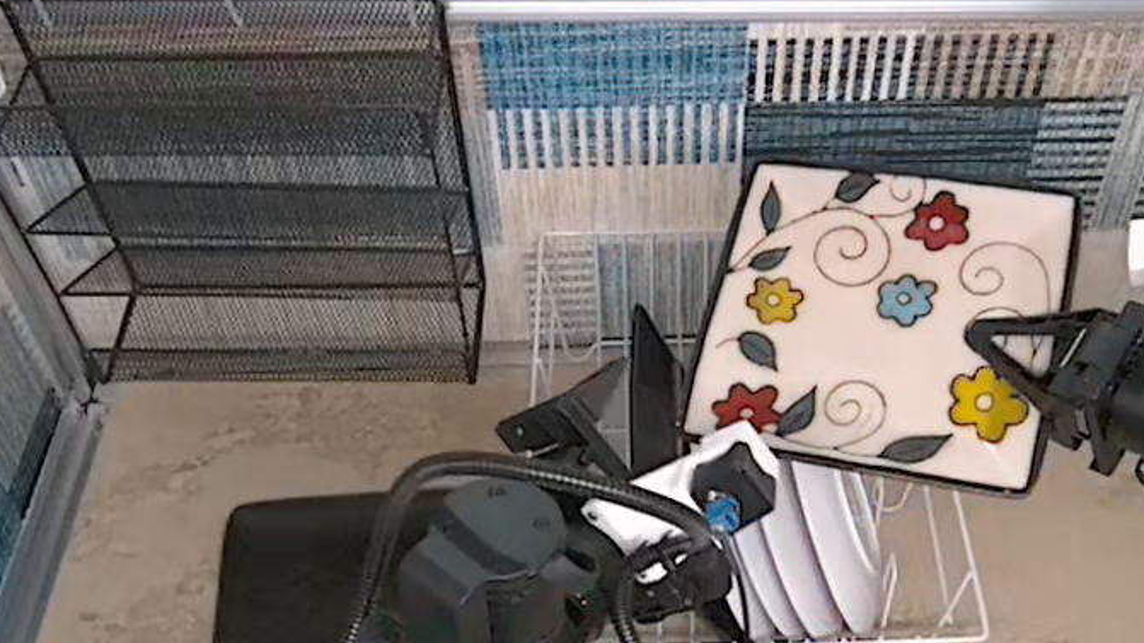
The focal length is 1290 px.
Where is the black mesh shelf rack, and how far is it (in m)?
(232, 188), 1.117 m
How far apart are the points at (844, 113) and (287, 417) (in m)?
0.56
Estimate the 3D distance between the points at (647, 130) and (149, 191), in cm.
43.3
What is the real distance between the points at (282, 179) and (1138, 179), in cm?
74.7
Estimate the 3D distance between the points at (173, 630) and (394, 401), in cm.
29.6
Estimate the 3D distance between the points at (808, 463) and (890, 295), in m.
0.13
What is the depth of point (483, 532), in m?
0.54
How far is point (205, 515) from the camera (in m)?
1.11
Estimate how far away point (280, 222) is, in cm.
115.0
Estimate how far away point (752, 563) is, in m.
0.90
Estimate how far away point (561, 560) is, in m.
0.53
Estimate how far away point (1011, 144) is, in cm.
110.9
